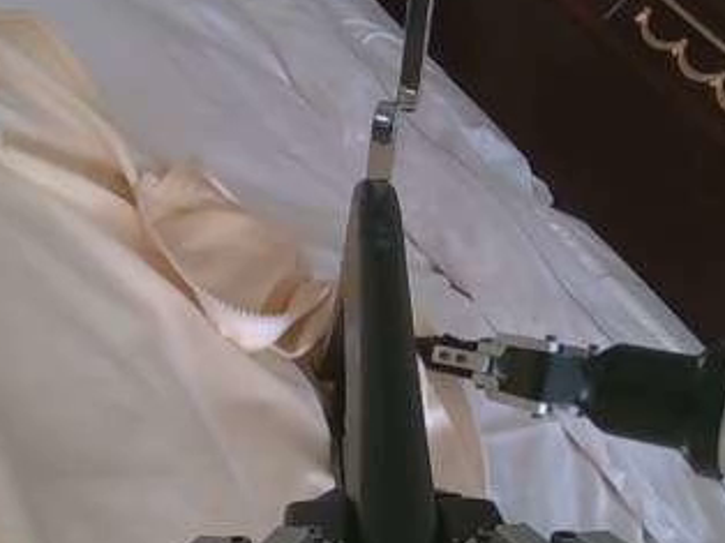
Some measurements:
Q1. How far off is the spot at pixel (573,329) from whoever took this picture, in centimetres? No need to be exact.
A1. Estimated at 95 cm.

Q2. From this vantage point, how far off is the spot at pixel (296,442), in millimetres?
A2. Its depth is about 436 mm.

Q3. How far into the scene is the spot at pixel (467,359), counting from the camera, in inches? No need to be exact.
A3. 19 in or so.

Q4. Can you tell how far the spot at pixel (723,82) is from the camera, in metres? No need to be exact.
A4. About 1.89 m.

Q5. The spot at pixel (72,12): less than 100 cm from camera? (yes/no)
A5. yes

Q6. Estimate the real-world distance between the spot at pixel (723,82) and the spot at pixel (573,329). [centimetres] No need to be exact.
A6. Estimated: 117 cm.

